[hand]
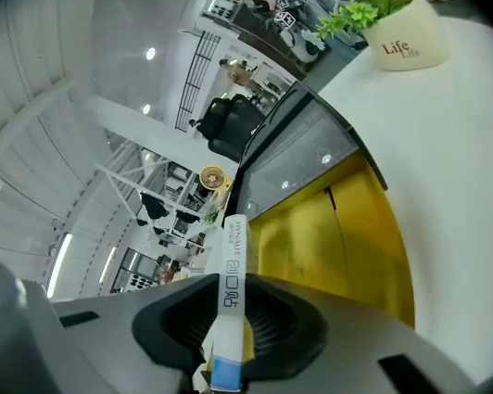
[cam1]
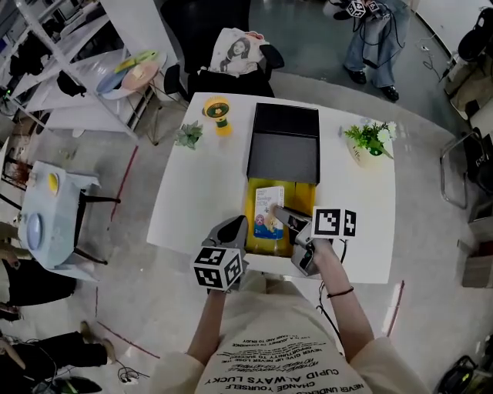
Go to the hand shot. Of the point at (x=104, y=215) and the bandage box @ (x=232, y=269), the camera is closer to the bandage box @ (x=232, y=269).
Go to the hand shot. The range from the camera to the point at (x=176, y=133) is 134.0 cm.
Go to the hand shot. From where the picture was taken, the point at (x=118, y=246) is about 421.1 cm away.
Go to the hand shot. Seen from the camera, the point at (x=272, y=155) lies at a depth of 22.2 cm.
